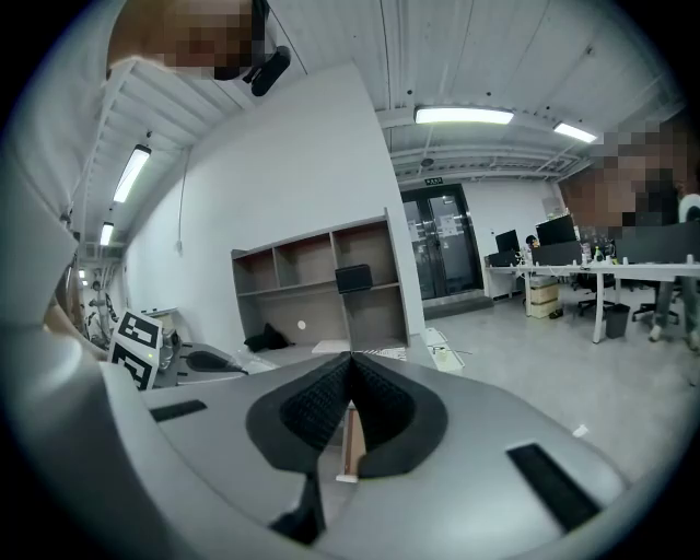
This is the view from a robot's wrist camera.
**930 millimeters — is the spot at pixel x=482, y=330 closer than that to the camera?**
no

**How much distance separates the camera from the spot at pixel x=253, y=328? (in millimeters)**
823 millimeters

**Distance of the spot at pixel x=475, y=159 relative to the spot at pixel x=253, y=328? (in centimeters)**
403.3 centimeters

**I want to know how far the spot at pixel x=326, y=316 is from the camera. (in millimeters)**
812 millimeters

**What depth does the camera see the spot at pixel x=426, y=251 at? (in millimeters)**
3139 millimeters

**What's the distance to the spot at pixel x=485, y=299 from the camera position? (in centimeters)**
277.3 centimeters

